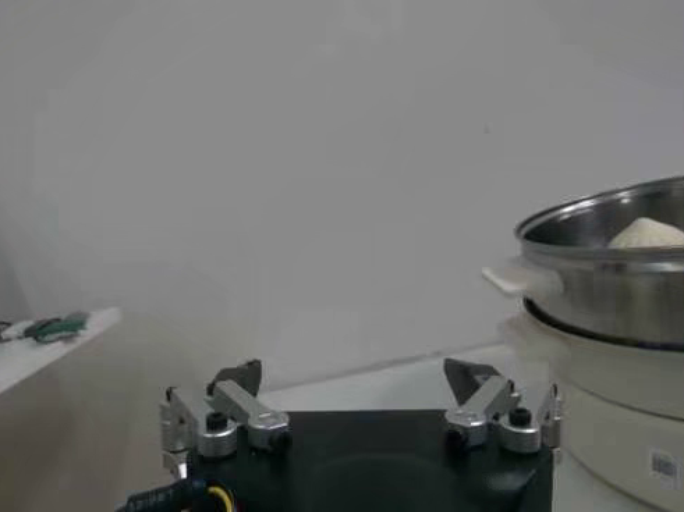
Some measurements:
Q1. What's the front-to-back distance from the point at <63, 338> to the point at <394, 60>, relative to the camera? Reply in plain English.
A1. Around 0.147 metres deeper.

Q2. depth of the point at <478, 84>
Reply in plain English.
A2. The depth is 0.670 metres.

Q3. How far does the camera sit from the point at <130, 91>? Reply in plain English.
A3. It's about 0.684 metres away.

